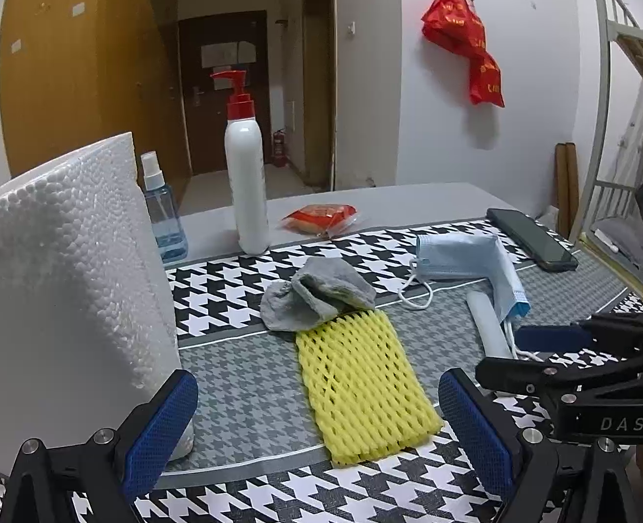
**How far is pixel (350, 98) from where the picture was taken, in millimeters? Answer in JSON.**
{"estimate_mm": 1631}

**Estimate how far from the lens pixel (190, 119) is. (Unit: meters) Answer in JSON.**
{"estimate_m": 3.116}

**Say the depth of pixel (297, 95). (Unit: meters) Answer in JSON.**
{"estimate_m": 2.648}

